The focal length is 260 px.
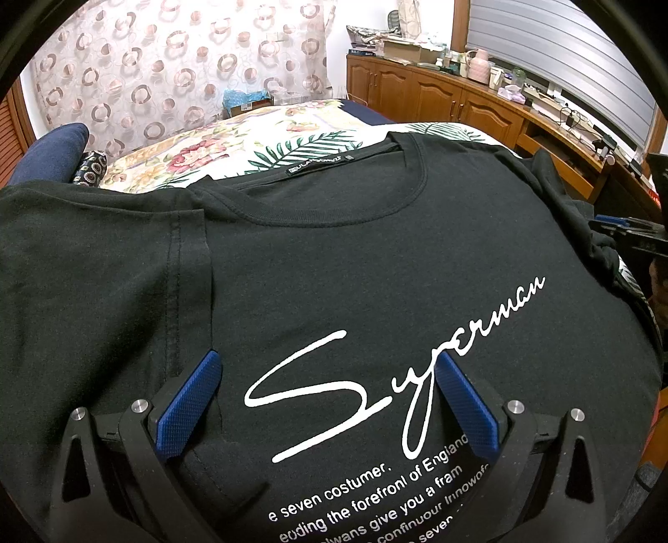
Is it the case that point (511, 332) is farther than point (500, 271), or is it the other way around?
point (500, 271)

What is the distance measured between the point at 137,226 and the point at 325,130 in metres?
0.909

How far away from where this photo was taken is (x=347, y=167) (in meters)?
0.207

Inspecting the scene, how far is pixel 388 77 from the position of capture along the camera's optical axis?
1.324m

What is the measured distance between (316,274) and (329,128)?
3.055ft

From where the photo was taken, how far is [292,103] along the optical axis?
5.343 feet

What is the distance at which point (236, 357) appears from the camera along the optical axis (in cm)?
10.9

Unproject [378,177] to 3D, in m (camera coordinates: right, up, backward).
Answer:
(0.042, 0.085, -0.198)

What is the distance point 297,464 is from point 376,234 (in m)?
0.134

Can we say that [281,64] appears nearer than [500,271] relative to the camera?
No

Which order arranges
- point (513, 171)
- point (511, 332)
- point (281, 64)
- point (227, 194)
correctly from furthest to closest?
point (281, 64)
point (513, 171)
point (227, 194)
point (511, 332)

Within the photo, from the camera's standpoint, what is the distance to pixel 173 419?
66mm

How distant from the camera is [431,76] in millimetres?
1047

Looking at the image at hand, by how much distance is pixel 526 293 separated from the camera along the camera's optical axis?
13.3cm

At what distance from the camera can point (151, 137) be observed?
4.207 feet

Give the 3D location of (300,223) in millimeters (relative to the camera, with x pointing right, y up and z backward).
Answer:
(-17, 37, -161)

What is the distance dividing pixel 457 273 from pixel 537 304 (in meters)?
0.064

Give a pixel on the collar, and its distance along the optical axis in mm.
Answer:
(334, 196), 179 mm
